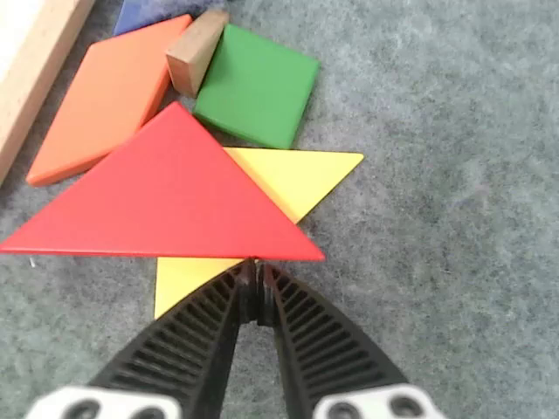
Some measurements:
Q1. ok so the spot at pixel x=24, y=75 and the spot at pixel x=406, y=393, which one is further away from the camera in this shot
Reply in plain English.
A1. Ranking the spot at pixel x=24, y=75 and the spot at pixel x=406, y=393 by depth, the farther comes out as the spot at pixel x=24, y=75.

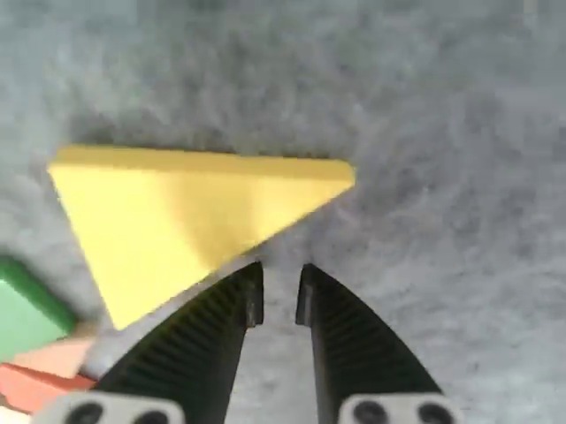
Q2. ok so the spot at pixel x=208, y=365 and the spot at pixel x=481, y=250, which one is further away from the camera in this shot
Reply in plain English.
A2. Ranking the spot at pixel x=208, y=365 and the spot at pixel x=481, y=250 by depth, the farther comes out as the spot at pixel x=481, y=250.

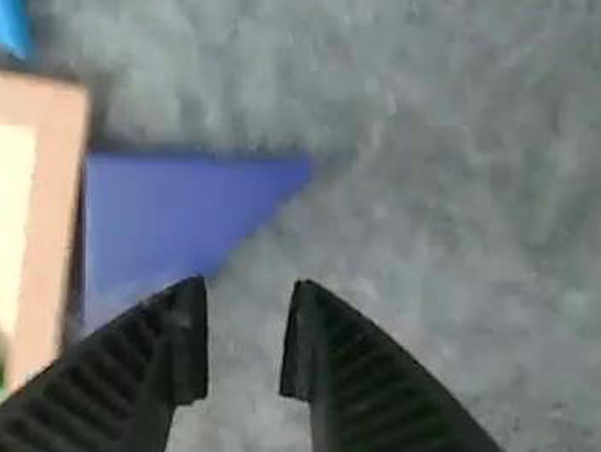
Q3. ok so the spot at pixel x=344, y=315 and the spot at pixel x=522, y=238, which one is further away from the camera in this shot
Reply in plain English.
A3. Ranking the spot at pixel x=344, y=315 and the spot at pixel x=522, y=238 by depth, the farther comes out as the spot at pixel x=522, y=238.

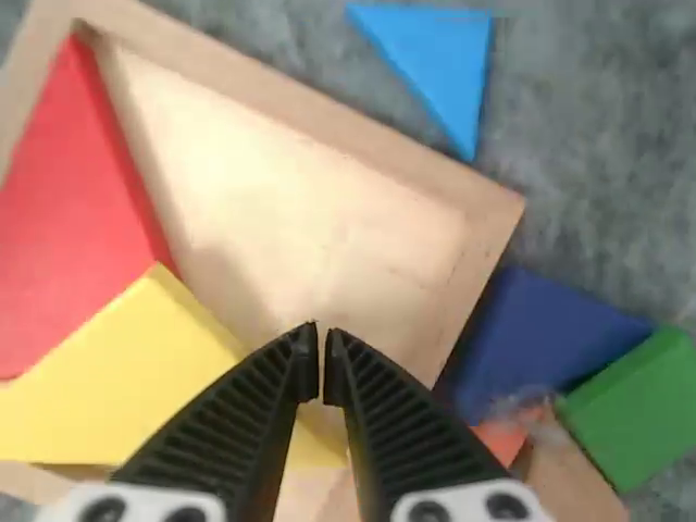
Q4. ok so the spot at pixel x=465, y=338 and the spot at pixel x=234, y=400, which one is further away from the camera in this shot
Reply in plain English.
A4. Ranking the spot at pixel x=465, y=338 and the spot at pixel x=234, y=400 by depth, the farther comes out as the spot at pixel x=465, y=338.

